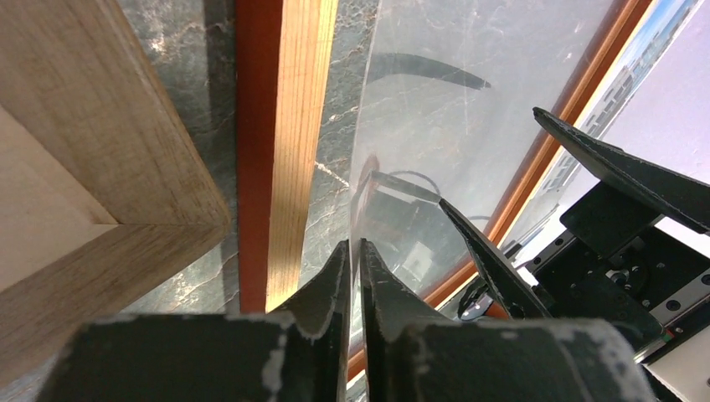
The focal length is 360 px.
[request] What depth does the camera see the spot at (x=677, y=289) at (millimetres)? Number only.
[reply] 193
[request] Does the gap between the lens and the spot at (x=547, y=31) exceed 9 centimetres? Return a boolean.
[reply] true
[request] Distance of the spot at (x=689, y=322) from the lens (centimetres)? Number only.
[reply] 18.0
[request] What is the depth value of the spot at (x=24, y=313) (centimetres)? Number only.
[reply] 6.5
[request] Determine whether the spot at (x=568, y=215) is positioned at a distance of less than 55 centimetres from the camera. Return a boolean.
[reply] true
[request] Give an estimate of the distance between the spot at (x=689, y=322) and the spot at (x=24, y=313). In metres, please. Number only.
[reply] 0.255
